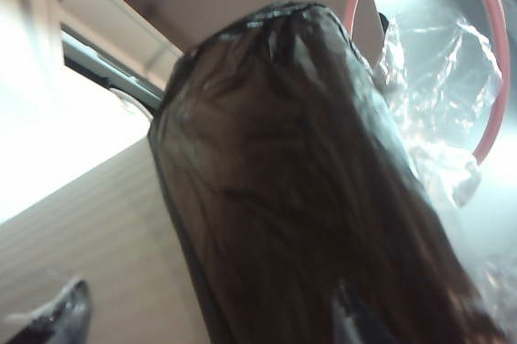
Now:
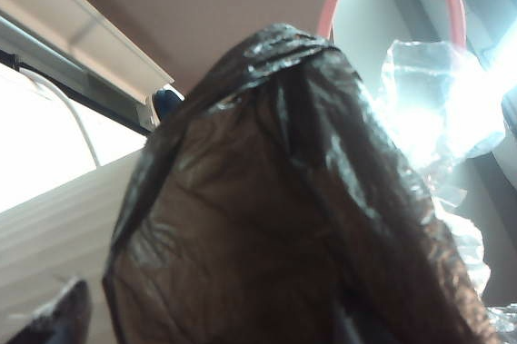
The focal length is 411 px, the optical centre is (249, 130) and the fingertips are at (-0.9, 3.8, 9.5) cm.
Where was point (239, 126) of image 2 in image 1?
[241, 53]
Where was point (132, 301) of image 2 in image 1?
[168, 160]
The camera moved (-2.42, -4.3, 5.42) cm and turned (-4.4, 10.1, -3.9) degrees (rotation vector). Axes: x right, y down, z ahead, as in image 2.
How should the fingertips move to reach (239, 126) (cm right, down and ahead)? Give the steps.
Match in image 1: (241, 53)
Lens distortion: small
With the camera's turn undone = (241, 53) rotated by (4.4, -10.1, 3.9) degrees = (173, 15)
Parallax in y = 15 - 126 = -111 px
Pixels from centre = 15 - 130 = -115 px
Depth = (focal length × move down - pixels from centre × move ahead) / parallax = (411 × (-4.3) - (-115) × 5.42) / (-111) = (-1767.3 - (-623.3)) / (-111) = -1144 / (-111) = 10.3 cm
Right of the camera = (x - centre x) × depth / focal length = (239 - 249) × 10.3 / 411 = -0.3 cm
Down from the camera = (y - centre y) × depth / focal length = (126 - 130) × 10.3 / 411 = -0.1 cm
Offset = (right, down, depth) - fingertips = (-0.3, -0.1, 10.3) - (-0.9, 3.8, 9.5) = (0.6, -3.9, 0.8) cm
Between the fingers? no
